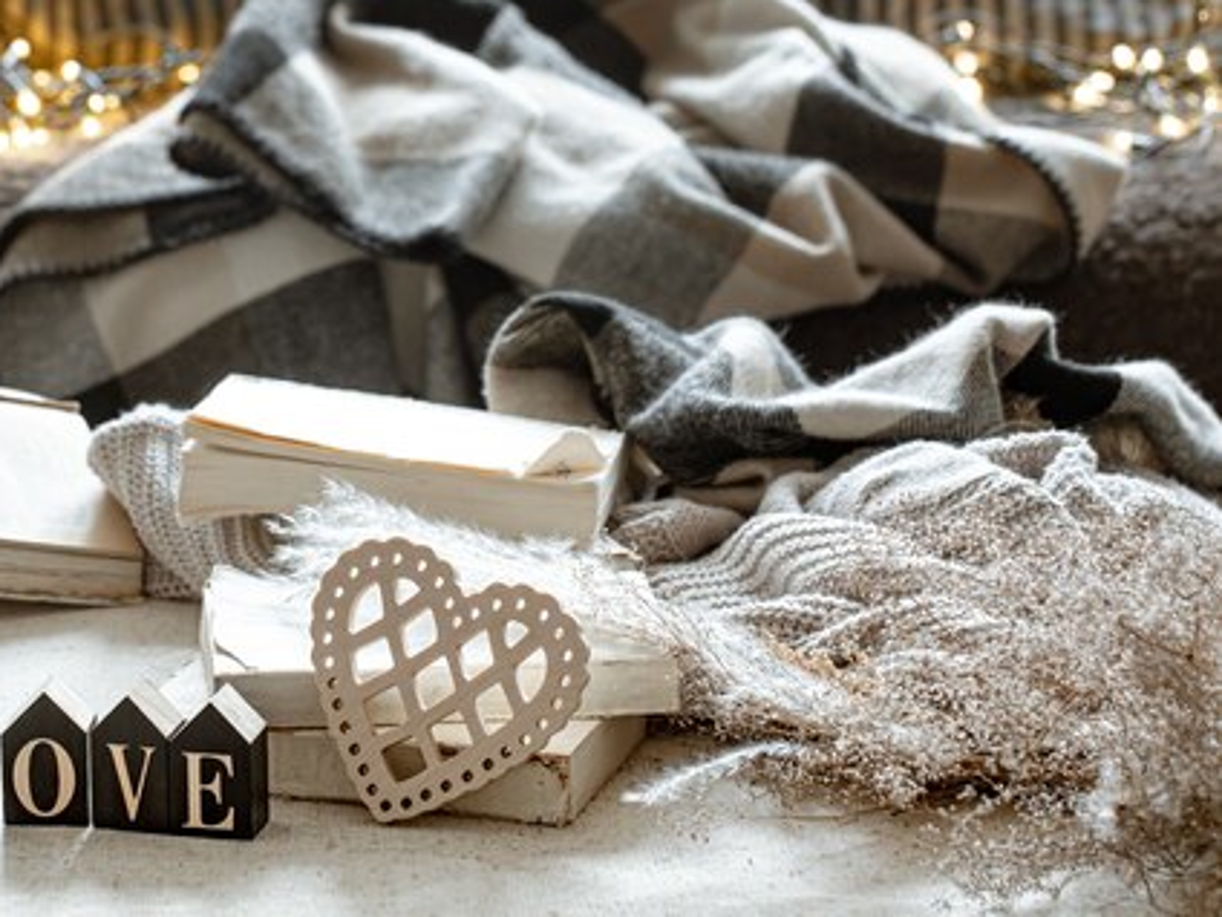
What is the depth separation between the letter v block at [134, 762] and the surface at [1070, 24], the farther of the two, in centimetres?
80cm more distance.
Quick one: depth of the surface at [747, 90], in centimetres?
I'd say 207cm.
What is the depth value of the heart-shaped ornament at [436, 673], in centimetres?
Roughly 157cm from the viewpoint.
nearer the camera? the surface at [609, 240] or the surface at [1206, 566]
Closer: the surface at [1206, 566]
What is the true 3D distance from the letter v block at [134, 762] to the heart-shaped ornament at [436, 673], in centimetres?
About 14cm apart.
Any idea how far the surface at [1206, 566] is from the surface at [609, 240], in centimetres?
roughly 55cm
